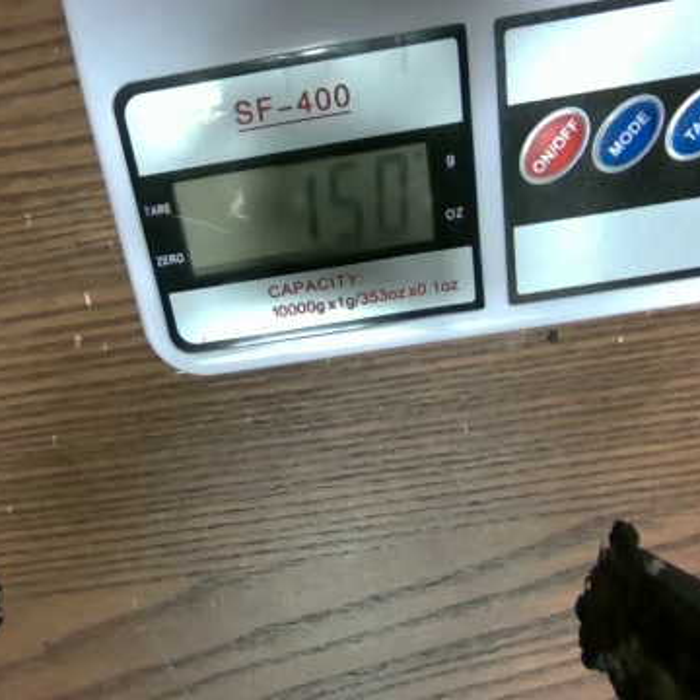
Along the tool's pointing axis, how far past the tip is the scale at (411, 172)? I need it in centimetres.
The scale at (411, 172) is 5.9 cm ahead.
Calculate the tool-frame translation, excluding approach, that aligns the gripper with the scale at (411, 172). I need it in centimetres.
Shift 2.2 cm to the right and 4.9 cm up.
